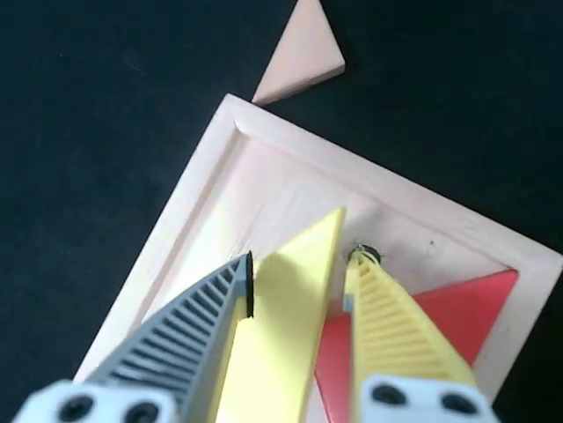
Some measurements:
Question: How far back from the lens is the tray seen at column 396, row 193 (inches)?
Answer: approx. 4.9 inches

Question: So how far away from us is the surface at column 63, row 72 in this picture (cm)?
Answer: approx. 15.0 centimeters

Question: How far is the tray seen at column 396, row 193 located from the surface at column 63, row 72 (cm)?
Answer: approx. 12.7 centimeters

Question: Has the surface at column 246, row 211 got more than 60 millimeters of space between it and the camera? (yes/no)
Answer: yes

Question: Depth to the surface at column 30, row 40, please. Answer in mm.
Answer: approx. 153 millimeters

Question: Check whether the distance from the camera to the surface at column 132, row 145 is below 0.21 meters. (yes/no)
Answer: yes

